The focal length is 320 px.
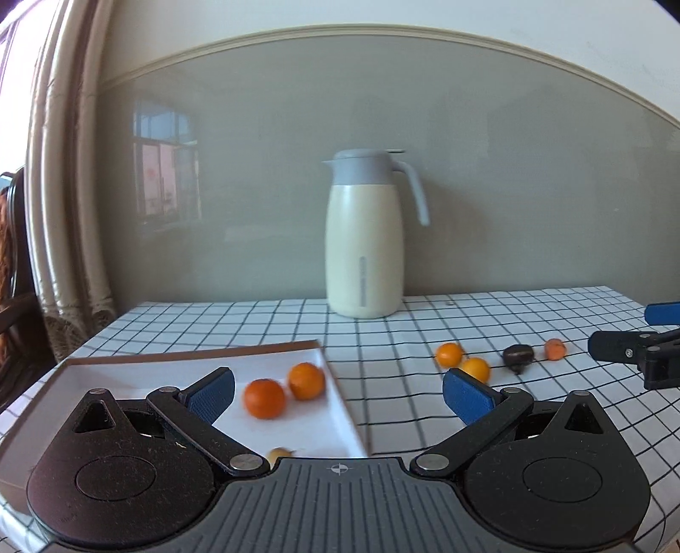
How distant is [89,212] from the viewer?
0.52 m

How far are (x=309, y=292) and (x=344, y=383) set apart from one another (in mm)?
311

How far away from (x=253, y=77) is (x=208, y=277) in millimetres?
428

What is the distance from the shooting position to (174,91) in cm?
51.5

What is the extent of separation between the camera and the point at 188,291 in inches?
25.24

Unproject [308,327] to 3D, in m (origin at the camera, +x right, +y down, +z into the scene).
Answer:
(-0.050, 0.053, 0.502)

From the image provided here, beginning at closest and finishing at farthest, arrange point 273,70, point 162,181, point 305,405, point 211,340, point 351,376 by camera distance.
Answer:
point 305,405
point 351,376
point 211,340
point 273,70
point 162,181

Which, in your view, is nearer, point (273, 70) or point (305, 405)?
point (305, 405)

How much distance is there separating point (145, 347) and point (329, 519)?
488mm

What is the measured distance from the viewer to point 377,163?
0.46 m

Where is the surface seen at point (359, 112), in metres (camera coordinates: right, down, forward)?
(0.037, -0.345, 0.538)

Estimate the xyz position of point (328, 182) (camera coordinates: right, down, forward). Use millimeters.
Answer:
(-21, -211, 579)

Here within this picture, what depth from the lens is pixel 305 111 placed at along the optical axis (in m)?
0.54

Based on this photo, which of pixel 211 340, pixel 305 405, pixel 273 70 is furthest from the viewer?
pixel 273 70

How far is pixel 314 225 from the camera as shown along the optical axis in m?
0.60

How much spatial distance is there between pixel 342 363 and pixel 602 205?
744 millimetres

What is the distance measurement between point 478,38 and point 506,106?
0.562 ft

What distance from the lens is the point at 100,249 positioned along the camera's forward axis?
22.17 inches

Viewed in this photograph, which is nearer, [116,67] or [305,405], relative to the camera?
[305,405]

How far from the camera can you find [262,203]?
0.59 meters

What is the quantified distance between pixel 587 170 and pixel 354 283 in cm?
63.8

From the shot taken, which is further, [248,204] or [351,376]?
[248,204]

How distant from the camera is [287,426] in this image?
0.28 metres
